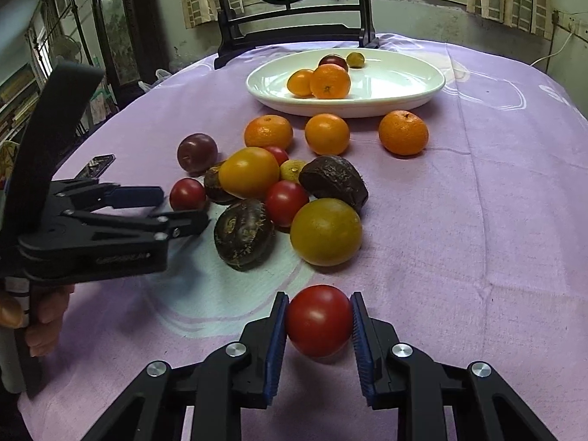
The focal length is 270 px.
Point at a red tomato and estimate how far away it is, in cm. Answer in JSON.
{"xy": [319, 321], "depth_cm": 10.1}
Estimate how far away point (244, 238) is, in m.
0.146
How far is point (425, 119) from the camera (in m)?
0.254
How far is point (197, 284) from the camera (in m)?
0.156
